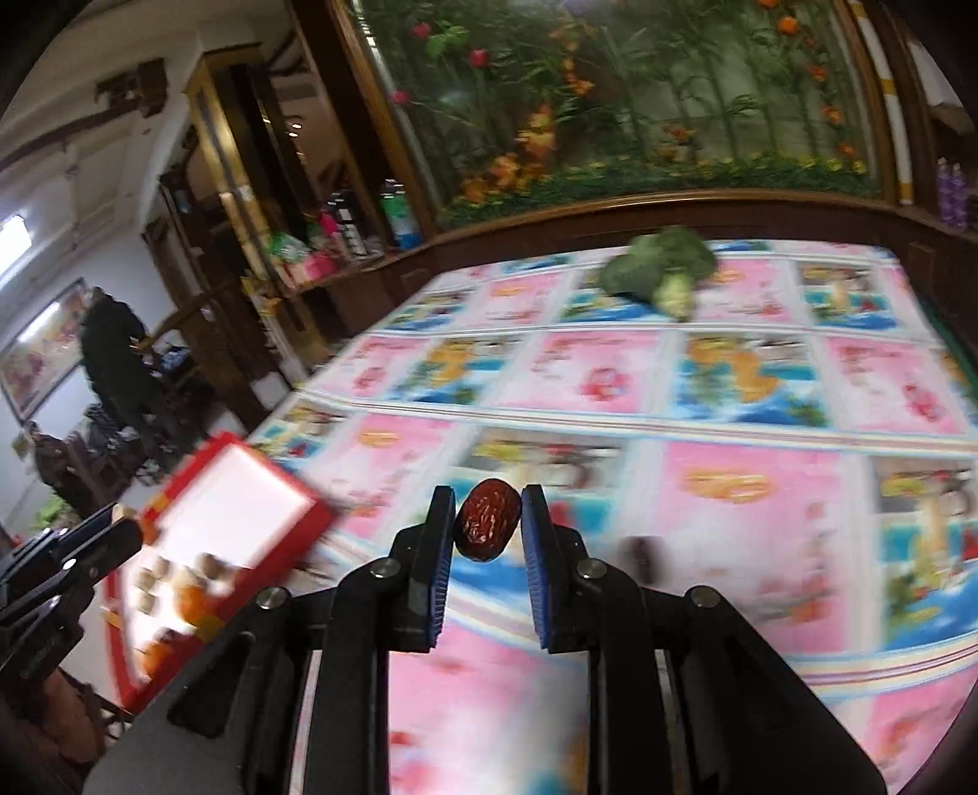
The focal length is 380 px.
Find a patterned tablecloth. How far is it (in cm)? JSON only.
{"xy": [733, 520], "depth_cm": 16.0}
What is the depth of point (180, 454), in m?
2.392
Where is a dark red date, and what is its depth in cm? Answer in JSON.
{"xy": [487, 517], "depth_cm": 10.9}
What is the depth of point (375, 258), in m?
1.516
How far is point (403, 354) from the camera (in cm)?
47.5
